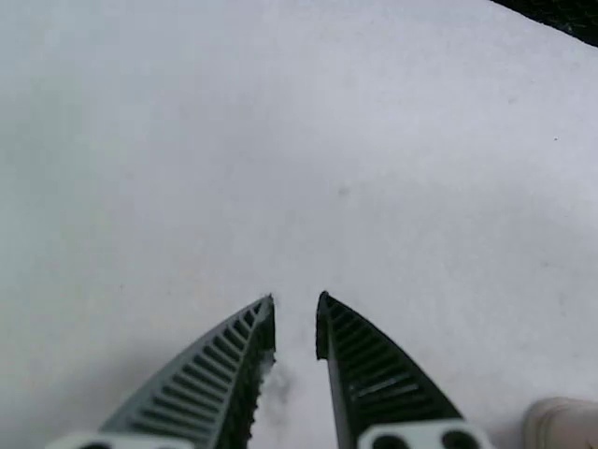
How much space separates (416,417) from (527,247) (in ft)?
0.50

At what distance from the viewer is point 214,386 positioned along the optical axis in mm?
91

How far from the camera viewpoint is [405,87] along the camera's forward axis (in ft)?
0.76

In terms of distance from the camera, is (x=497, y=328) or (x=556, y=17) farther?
(x=556, y=17)

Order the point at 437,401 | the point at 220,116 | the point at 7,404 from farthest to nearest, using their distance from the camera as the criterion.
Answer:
1. the point at 220,116
2. the point at 7,404
3. the point at 437,401

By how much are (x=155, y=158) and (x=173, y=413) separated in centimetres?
13.3

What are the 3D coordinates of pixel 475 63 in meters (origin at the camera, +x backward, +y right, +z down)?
(-0.247, 0.103, -0.093)

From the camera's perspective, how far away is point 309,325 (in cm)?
17.0

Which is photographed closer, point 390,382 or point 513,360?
point 390,382

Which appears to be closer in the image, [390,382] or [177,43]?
[390,382]

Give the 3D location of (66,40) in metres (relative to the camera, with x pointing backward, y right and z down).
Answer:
(-0.208, -0.114, -0.090)

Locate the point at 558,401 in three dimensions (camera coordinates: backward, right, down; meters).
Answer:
(-0.171, 0.105, 0.072)

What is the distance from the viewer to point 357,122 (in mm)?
217

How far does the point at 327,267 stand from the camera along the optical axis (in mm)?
182

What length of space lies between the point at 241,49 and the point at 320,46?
0.04 meters

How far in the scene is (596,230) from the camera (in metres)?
0.21

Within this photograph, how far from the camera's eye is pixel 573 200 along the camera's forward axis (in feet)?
0.71

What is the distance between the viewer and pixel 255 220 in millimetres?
185

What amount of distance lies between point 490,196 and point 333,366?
146mm

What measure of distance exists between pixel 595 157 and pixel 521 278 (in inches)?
3.70

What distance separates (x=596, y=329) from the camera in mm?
190

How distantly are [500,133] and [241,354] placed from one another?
0.19 metres

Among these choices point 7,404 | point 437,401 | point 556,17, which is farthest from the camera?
point 556,17
